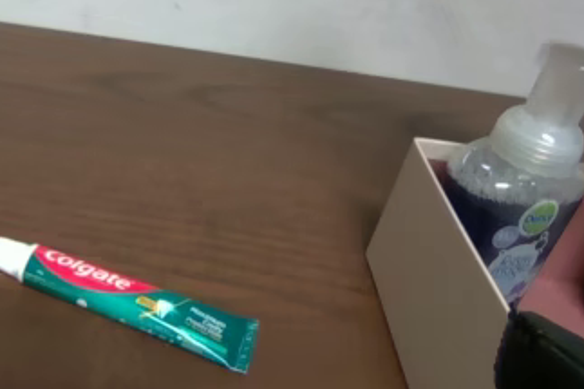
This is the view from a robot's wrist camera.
Which edge of the photo, right or left, is the bottle at (514, 183) nearer to? Return JSON. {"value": "right"}
Would it be a mistake to describe the bottle at (514, 183) as being to the left of the tube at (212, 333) in this photo? Return JSON. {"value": "yes"}
